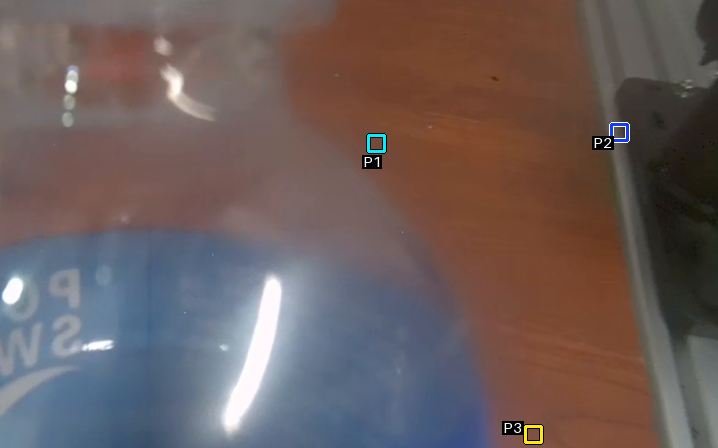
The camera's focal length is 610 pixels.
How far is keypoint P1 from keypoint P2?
~16.0 centimetres.
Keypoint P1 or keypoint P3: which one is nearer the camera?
Keypoint P3.
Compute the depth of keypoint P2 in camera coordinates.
~48.1 centimetres.
